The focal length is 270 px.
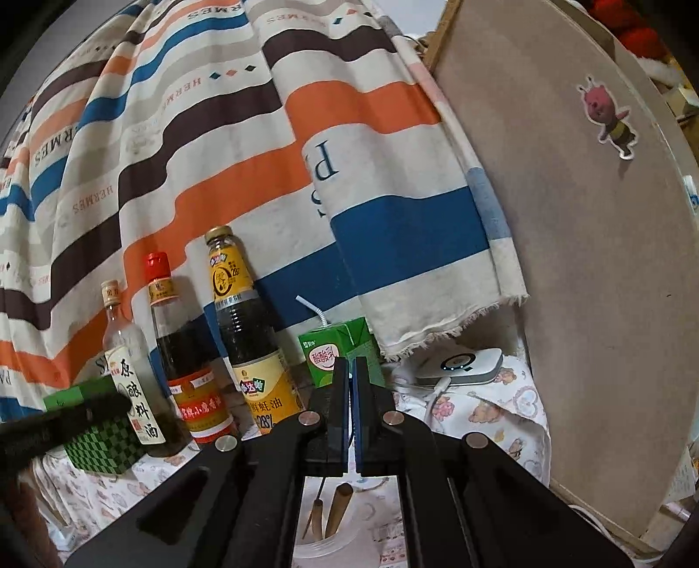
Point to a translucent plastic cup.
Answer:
(326, 544)

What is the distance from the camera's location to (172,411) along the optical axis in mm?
296

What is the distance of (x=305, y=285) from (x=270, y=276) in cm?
4.2

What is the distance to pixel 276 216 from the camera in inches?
11.56

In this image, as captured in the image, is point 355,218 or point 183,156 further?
point 183,156

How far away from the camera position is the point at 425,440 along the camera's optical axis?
0.217 ft

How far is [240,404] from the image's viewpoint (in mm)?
347

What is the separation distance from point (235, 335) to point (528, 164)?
12.13 inches

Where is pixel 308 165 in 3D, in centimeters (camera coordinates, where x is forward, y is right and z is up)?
(21.4, -3.6, 11.4)

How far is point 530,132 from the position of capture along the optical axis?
0.456 ft

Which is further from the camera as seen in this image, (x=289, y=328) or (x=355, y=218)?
(x=289, y=328)

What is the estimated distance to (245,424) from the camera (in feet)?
1.06

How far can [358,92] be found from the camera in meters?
0.22

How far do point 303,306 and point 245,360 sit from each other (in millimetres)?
92

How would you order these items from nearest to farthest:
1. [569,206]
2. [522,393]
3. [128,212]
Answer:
1. [569,206]
2. [522,393]
3. [128,212]

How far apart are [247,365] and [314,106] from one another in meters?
0.26

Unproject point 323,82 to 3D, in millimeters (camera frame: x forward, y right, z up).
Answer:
(200, -26, 206)

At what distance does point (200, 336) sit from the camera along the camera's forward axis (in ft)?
1.01
